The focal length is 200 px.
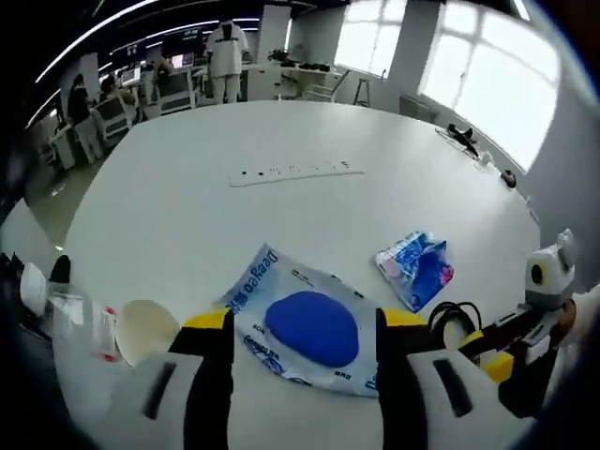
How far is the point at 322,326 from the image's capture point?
0.641 feet

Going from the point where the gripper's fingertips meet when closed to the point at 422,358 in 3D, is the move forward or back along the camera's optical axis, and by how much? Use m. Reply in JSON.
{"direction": "back", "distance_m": 0.074}

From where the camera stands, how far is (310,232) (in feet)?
0.972

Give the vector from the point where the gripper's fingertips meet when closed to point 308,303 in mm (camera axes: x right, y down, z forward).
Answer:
(6, 39, 86)

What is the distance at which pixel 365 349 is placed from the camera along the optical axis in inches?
7.33

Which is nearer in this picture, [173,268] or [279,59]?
[173,268]

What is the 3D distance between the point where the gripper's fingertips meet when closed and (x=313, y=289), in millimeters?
103

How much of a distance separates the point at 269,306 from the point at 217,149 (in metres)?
0.391

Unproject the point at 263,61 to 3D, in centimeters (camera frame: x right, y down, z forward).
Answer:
(-108.9, -418.3, 373.4)

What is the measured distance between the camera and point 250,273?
0.681 feet

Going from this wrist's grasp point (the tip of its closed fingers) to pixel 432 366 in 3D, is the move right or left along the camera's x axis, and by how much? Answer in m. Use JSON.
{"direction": "right", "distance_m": 0.047}

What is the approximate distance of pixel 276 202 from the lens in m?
0.327

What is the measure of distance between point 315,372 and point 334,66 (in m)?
4.815

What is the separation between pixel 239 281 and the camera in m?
0.198

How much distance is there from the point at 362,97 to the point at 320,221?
313.7cm

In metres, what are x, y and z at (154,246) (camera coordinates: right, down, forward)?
(-0.230, 0.034, 0.233)

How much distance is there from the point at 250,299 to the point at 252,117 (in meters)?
0.597

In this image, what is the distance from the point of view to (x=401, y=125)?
827 mm

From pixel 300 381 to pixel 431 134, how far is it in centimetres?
123.9

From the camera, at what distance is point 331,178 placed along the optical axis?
1.295ft

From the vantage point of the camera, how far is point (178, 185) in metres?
0.324

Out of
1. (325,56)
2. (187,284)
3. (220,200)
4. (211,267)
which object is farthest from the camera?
(325,56)

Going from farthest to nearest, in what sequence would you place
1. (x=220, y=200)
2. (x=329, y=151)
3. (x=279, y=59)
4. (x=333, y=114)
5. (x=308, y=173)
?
(x=279, y=59)
(x=333, y=114)
(x=329, y=151)
(x=308, y=173)
(x=220, y=200)

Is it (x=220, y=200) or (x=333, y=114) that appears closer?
(x=220, y=200)

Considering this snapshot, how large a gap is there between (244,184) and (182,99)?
229.3 cm

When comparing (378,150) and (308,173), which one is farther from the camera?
(378,150)

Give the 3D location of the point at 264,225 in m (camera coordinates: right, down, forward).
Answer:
(-0.062, 0.003, 0.291)
